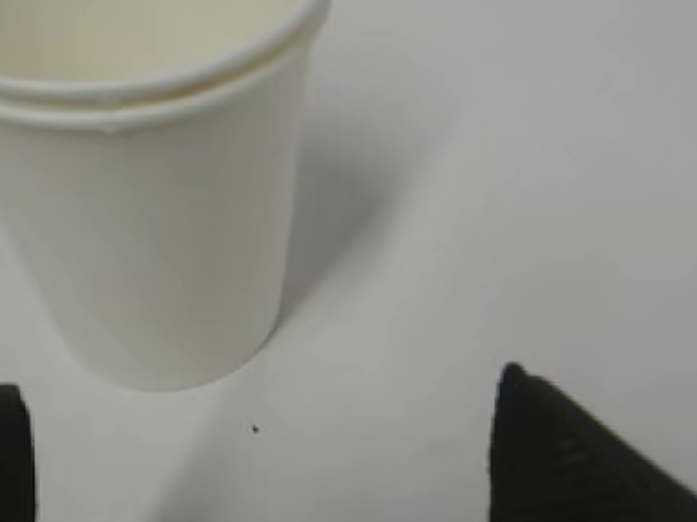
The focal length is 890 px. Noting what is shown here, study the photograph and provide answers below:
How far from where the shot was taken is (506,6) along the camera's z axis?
0.307 m

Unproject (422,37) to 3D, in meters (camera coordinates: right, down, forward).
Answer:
(0.024, -0.073, 0.294)

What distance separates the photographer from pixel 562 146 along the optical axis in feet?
0.847

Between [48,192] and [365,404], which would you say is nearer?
[48,192]

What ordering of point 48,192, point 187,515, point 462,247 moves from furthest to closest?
point 462,247, point 187,515, point 48,192

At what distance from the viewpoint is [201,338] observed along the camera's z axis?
180 mm

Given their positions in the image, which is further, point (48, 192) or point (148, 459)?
point (148, 459)

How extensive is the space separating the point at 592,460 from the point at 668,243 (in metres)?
0.146

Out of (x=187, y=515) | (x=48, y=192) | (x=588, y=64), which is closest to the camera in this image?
(x=48, y=192)

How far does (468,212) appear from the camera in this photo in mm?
238

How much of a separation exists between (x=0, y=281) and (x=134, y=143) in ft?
0.337

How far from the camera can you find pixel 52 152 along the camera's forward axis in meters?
0.129

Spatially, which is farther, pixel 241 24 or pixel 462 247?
pixel 462 247

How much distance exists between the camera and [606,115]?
10.54 inches

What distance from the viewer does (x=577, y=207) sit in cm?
24.1

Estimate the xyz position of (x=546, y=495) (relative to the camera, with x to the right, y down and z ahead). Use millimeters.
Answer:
(22, 26, 104)

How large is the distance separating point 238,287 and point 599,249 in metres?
0.101

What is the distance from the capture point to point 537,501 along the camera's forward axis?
0.351ft

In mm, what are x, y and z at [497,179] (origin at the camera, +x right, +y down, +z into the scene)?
(40, -22, 248)

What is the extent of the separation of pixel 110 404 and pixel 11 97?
8.6 cm

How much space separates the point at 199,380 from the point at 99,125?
0.267ft

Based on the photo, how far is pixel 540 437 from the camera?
0.105 metres

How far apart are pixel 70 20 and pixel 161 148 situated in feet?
0.180
